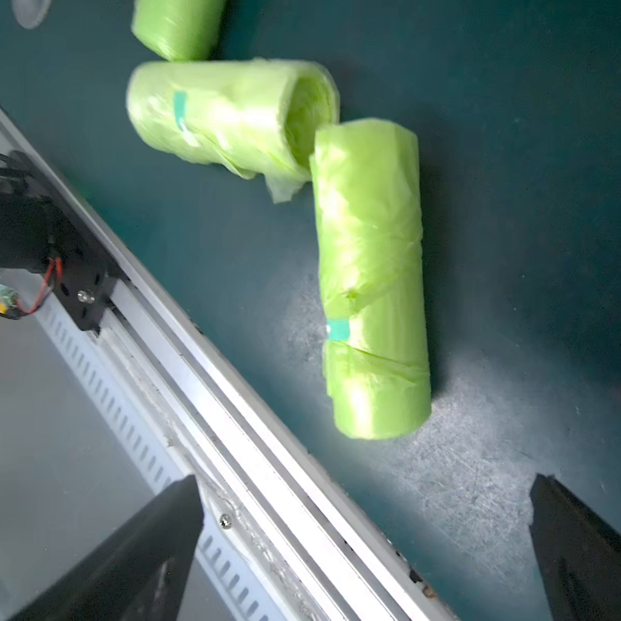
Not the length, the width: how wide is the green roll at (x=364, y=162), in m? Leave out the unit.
0.047
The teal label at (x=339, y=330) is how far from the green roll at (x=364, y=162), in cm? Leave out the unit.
7.0
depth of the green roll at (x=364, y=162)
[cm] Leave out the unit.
15.3
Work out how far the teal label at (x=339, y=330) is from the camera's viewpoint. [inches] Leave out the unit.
6.3
